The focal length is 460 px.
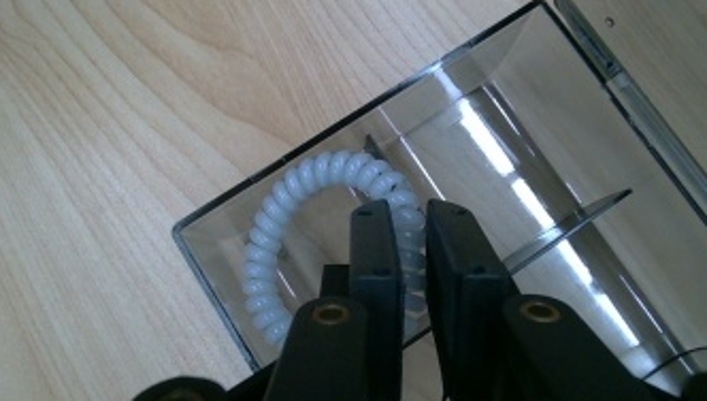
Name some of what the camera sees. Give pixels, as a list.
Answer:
- white spiral hair tie (286, 231)
- clear plastic organizer box (516, 111)

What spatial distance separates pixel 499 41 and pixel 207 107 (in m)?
0.107

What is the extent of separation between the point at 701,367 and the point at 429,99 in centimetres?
13.2

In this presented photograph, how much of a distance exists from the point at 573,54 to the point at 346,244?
9.4 centimetres

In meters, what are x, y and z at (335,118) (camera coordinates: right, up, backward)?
(-0.007, 0.031, -0.175)

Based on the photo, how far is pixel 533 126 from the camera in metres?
0.171

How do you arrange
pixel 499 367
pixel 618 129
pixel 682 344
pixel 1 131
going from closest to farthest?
pixel 499 367 → pixel 618 129 → pixel 682 344 → pixel 1 131

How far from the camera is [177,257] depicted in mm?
168

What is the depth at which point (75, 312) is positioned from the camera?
0.166 meters

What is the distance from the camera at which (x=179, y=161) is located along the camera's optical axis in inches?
6.84

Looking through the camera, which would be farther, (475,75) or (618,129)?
(475,75)

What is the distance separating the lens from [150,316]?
165 mm

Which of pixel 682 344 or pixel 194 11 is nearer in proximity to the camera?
pixel 682 344

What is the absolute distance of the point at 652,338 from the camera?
0.515 feet

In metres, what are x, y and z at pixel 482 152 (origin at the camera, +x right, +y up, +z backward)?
(0.048, 0.018, -0.171)

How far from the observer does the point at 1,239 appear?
171 mm

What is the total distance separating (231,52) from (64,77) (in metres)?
0.064

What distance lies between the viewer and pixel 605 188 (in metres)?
0.163
